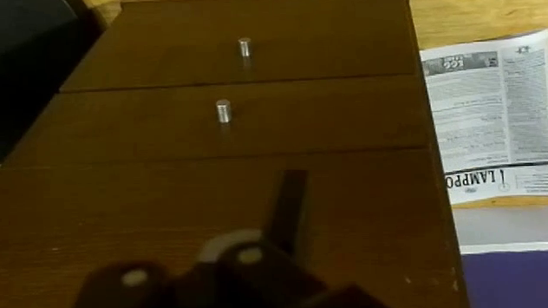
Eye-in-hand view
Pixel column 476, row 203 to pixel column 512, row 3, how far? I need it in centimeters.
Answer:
34.1 cm or so.
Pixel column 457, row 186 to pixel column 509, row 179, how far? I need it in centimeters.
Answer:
8.2 cm or so.
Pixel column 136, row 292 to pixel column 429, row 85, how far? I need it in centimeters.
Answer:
82.5 cm or so.
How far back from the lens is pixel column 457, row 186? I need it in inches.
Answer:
Maybe 38.9 in.
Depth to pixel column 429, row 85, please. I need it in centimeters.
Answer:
Looks like 88.8 cm.
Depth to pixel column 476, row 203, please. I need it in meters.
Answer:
Roughly 1.003 m from the viewpoint.
